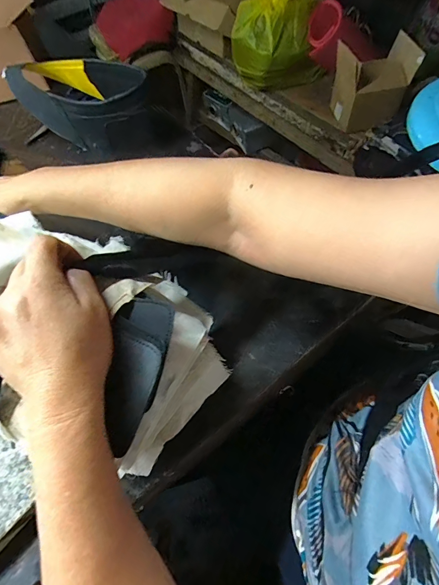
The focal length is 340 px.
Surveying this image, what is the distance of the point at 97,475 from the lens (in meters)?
0.201

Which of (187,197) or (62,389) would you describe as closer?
(62,389)

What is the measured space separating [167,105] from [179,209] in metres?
1.494

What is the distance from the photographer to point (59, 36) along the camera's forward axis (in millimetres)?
1761

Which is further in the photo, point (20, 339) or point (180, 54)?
point (180, 54)

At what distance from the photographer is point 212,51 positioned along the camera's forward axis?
117.0cm

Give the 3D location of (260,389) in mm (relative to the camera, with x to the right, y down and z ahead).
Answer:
(41, 96, 334)

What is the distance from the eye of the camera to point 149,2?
4.350 ft

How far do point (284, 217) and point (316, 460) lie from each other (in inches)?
11.47

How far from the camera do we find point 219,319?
36.6 centimetres

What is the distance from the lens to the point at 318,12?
0.919 meters

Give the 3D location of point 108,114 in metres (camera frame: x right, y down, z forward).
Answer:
(-0.155, -0.249, 0.480)

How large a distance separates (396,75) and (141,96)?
0.678 metres

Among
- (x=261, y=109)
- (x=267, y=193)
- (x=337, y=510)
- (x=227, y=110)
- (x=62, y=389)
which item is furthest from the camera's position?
(x=227, y=110)

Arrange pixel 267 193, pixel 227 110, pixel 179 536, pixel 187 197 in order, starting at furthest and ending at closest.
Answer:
pixel 227 110 > pixel 179 536 > pixel 187 197 > pixel 267 193

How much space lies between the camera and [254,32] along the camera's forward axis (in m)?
0.884

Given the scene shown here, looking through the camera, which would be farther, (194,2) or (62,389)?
(194,2)

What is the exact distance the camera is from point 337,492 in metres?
0.334

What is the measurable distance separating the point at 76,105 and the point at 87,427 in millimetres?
456

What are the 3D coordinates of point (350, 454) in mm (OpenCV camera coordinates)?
(137, 169, 348)

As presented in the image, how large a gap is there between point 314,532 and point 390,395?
165mm

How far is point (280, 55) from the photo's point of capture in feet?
3.026

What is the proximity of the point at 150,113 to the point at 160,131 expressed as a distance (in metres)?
0.027
